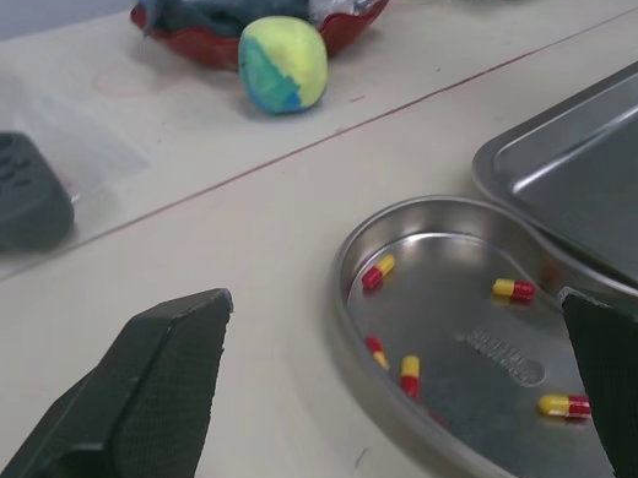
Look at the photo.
**Question:** How far is the red bowl from the steel kidney dish (cm)? Return JSON.
**Answer:** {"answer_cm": 26.6}

**Question:** What distance separates the yellow-green ball from the dark game controller (cm)? Return JSON.
**Answer:** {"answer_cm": 18.9}

**Question:** the yellow-green ball or the dark game controller nearer to camera
Return JSON.
**Answer:** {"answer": "dark game controller"}

**Question:** Is the yellow-green ball small enough across to fit a 15 centimetres opening? Return JSON.
**Answer:** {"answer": true}

**Question:** Between the steel kidney dish and the red bowl, which is at greater depth? Return JSON.
**Answer:** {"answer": "red bowl"}

